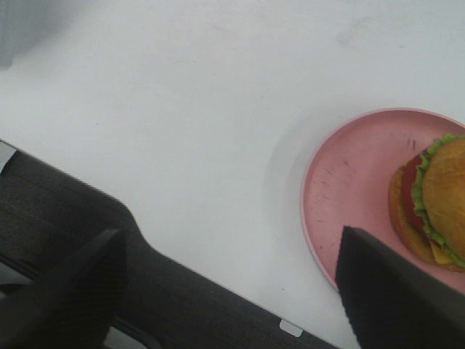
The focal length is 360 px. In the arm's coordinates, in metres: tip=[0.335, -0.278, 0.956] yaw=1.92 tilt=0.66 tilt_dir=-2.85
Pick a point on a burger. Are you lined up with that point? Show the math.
Burger: at (426, 188)
Where the gripper would land, going straight down: (215, 264)
Error right in the image ~ 0.162 m
Error up in the image ~ 0.056 m
Image right, in the arm's axes = (cos(yaw), sin(yaw)) = (cos(1.92), sin(1.92)) = (-0.342, 0.940)
Image up, in the arm's axes = (-sin(yaw), cos(yaw)) = (-0.940, -0.342)
Move = error right * image right + error up * image up = 0.162 * (-0.342, 0.940) + 0.056 * (-0.940, -0.342) = (-0.108, 0.133) m
Goal = tip + move = (0.335, -0.278) + (-0.108, 0.133) = (0.227, -0.145) m
Length of the move = sqrt((-0.108)**2 + 0.133**2) = 0.171 m
Lined up (within 0.02 m)? 0.171 >= 0.02, so no
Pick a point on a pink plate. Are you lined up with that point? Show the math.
Pink plate: at (354, 163)
Where the gripper would land, going straight down: (215, 264)
Error right in the image ~ 0.136 m
Error up in the image ~ 0.096 m
Image right, in the arm's axes = (cos(yaw), sin(yaw)) = (cos(1.92), sin(1.92)) = (-0.342, 0.940)
Image up, in the arm's axes = (-sin(yaw), cos(yaw)) = (-0.940, -0.342)
Move = error right * image right + error up * image up = 0.136 * (-0.342, 0.940) + 0.096 * (-0.940, -0.342) = (-0.137, 0.095) m
Goal = tip + move = (0.335, -0.278) + (-0.137, 0.095) = (0.198, -0.183) m
Length of the move = sqrt((-0.137)**2 + 0.095**2) = 0.167 m
Lined up (within 0.02 m)? 0.167 >= 0.02, so no
